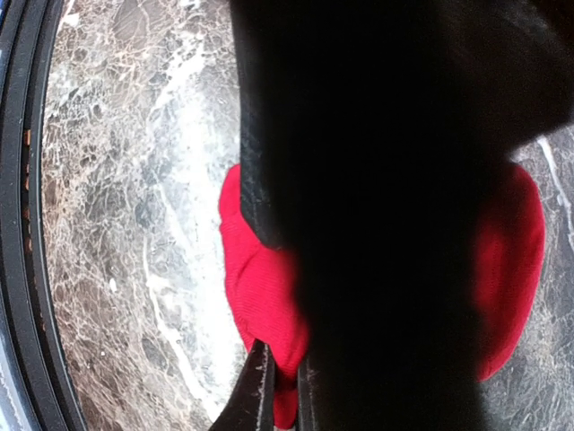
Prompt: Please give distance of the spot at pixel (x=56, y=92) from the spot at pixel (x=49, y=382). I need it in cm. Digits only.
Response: 14.4

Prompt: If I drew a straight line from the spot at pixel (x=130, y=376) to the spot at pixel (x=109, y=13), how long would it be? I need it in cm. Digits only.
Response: 15.6

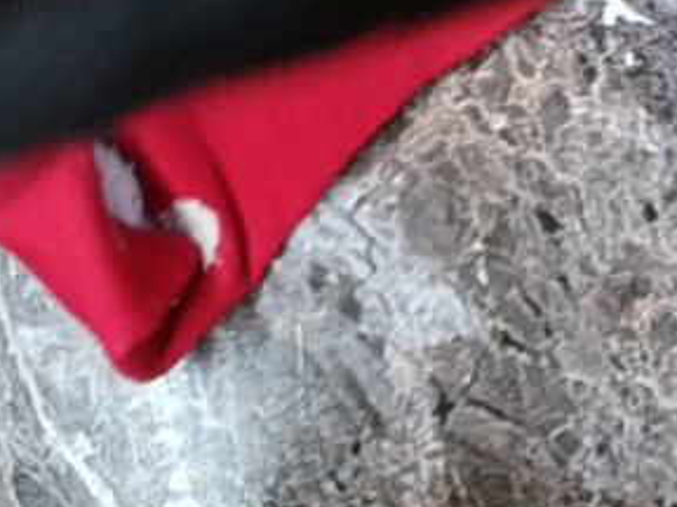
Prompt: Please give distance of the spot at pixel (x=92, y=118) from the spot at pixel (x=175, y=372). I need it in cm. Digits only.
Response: 4.4

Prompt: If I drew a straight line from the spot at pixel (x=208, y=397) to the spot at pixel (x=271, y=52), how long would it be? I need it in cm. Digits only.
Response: 5.9

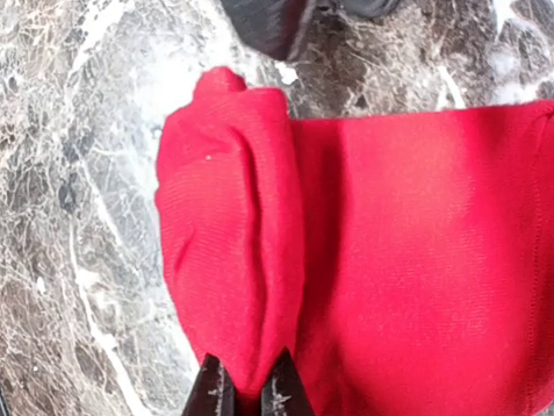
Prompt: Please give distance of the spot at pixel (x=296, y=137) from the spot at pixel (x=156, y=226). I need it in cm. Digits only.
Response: 4.7

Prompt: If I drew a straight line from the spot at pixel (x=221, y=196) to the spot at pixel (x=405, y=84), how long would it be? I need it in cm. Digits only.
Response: 5.7

